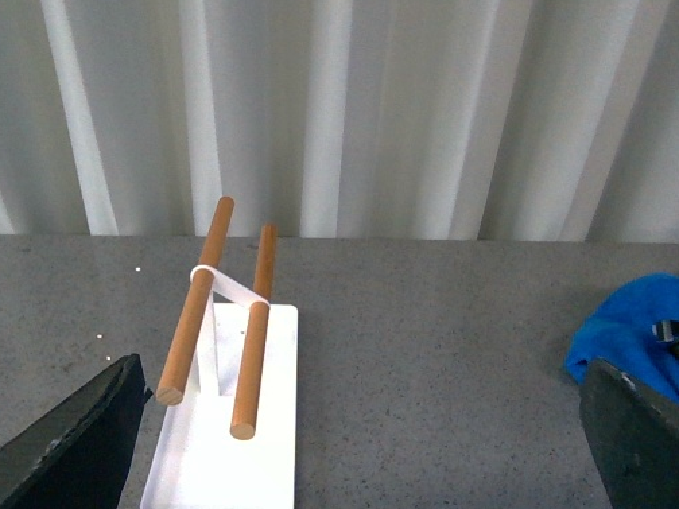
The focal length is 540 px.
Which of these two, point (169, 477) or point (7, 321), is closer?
point (169, 477)

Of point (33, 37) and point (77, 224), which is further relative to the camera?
point (77, 224)

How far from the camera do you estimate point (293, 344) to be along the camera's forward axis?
1.740ft

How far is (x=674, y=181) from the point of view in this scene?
74.5cm

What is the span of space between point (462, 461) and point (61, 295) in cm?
45.0

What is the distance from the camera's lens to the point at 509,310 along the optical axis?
2.025ft

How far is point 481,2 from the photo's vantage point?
582mm

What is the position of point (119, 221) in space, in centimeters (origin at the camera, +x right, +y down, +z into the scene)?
(-28.5, -4.3, 67.9)

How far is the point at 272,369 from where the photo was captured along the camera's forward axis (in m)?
0.497

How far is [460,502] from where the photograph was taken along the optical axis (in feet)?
1.306

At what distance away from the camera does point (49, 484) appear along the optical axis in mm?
67

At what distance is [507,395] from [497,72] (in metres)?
0.354

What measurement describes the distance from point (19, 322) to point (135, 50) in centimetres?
32.5

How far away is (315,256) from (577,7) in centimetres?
41.1

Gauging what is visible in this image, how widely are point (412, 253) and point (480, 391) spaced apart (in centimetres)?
24.9

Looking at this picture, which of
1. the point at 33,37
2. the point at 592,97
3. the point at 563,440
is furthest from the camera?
the point at 592,97

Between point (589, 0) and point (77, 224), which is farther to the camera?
point (77, 224)

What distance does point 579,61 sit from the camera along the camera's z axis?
0.638m

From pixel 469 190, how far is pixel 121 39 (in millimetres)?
453

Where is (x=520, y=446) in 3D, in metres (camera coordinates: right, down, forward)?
(0.150, 0.159, 0.449)

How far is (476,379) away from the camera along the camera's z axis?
51.6 centimetres

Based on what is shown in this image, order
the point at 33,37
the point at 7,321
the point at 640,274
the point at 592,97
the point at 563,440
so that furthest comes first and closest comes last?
the point at 640,274 > the point at 592,97 > the point at 33,37 > the point at 7,321 > the point at 563,440

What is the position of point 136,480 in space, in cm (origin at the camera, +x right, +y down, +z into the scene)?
(-15.1, 16.9, 38.8)
